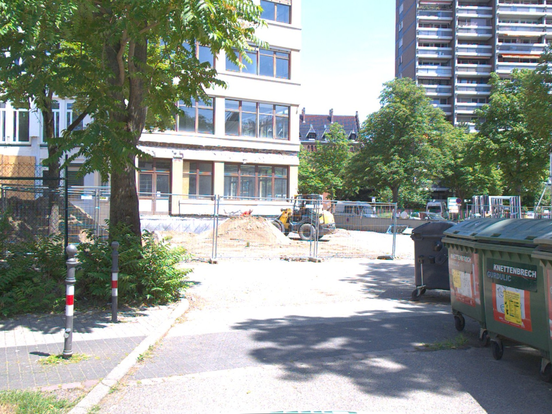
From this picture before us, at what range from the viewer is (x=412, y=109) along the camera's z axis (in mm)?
50104

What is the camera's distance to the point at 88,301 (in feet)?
27.8

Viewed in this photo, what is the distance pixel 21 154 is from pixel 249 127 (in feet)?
58.2

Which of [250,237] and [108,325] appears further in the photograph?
[250,237]

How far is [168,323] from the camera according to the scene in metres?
7.57

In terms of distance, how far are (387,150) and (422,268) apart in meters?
44.0

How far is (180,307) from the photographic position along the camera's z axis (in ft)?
28.4

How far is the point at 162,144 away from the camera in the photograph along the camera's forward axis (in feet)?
118

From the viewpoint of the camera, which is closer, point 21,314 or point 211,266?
point 21,314

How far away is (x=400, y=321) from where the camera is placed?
811 centimetres

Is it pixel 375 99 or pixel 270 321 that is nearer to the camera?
pixel 270 321

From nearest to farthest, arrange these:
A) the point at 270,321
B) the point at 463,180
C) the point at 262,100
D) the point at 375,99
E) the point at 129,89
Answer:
the point at 270,321
the point at 129,89
the point at 262,100
the point at 375,99
the point at 463,180

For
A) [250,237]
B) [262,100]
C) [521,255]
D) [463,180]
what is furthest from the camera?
[463,180]

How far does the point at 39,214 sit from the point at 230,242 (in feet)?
28.7

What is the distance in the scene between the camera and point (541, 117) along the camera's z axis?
1323 cm

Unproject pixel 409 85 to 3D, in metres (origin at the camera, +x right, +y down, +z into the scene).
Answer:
(12.44, -10.79, 51.72)

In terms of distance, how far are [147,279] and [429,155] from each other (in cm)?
4094

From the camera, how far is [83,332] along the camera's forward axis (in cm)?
626

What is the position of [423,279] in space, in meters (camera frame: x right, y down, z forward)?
(2.73, 1.28, 10.27)

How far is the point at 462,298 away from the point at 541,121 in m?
7.76

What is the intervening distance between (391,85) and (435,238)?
133 ft

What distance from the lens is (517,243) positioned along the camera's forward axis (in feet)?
18.1

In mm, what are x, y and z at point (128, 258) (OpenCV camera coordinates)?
(-2302, 770, 8744)
